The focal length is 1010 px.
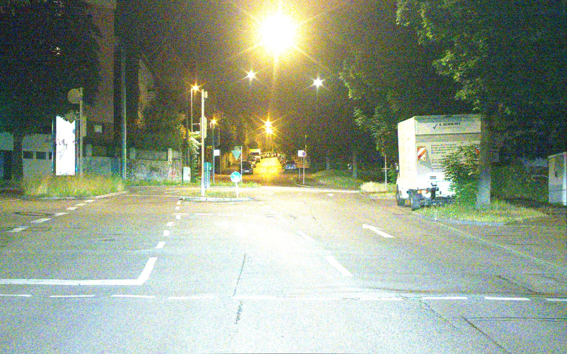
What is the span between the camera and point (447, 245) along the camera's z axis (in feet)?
64.1

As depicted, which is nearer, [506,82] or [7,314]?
[7,314]

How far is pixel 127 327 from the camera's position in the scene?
9.40m

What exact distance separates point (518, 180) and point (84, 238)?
2585cm

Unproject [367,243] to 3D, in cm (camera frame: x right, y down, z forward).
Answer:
(166, 135, 1951)

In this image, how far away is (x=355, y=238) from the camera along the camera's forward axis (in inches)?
828

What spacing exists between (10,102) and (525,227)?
30.0m

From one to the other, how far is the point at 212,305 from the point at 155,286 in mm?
1862

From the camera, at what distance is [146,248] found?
17.8 metres

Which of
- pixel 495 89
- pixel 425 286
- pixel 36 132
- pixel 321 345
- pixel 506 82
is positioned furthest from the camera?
pixel 36 132

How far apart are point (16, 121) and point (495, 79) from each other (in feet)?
107

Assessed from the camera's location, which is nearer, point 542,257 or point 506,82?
point 542,257

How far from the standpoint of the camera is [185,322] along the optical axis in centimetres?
980

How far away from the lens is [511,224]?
79.7ft

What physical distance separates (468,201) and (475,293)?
17.8 metres

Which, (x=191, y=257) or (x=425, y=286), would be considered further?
(x=191, y=257)

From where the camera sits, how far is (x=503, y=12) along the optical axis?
25.7 m

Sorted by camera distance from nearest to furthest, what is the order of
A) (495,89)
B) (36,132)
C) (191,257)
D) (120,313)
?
1. (120,313)
2. (191,257)
3. (495,89)
4. (36,132)

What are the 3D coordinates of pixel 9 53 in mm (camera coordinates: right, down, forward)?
(-13528, -5927, 50257)

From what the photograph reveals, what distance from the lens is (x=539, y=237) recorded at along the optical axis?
837 inches

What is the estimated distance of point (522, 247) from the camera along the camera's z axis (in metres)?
18.9

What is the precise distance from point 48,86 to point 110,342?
41.0 m

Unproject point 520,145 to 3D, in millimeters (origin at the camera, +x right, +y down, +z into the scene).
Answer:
(12912, -1499, 54765)
